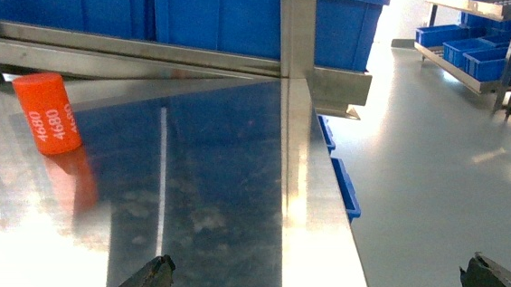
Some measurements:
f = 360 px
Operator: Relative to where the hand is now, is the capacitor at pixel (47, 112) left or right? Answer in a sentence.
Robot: The lateral correction needed for the capacitor at pixel (47, 112) is to the left.
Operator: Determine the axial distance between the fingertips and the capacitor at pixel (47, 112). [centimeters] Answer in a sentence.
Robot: In the gripper's forward direction, the gap from the tips to the capacitor at pixel (47, 112) measures 30.7 cm.
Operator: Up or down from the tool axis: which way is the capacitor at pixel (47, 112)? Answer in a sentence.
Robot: To aim directly at the capacitor at pixel (47, 112), the end effector must shift, in its own frame, down.
